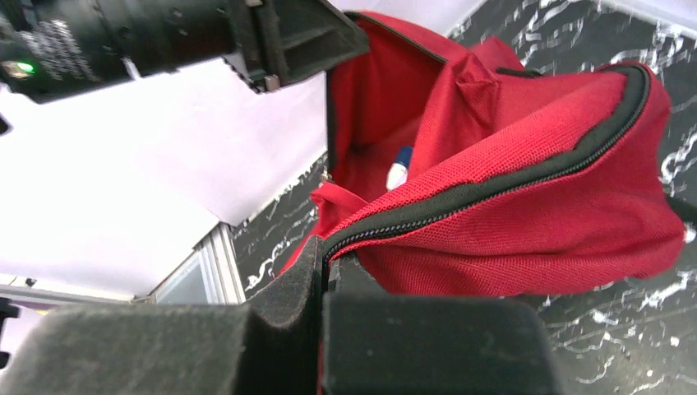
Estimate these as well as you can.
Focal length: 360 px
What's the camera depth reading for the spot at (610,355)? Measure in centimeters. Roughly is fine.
From the viewpoint of this photo, the spot at (610,355) is 34cm away.
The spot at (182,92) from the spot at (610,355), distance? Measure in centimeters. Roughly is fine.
The spot at (182,92) and the spot at (610,355) sit about 63cm from each other.
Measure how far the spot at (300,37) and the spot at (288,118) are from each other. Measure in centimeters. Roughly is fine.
The Euclidean distance from the spot at (300,37) to the spot at (288,118) measures 43cm.
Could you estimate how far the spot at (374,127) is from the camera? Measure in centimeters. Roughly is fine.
The range from the camera to the spot at (374,127) is 31cm.
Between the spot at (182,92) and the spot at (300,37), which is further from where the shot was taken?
Between the spot at (300,37) and the spot at (182,92), the object deeper in the scene is the spot at (182,92).
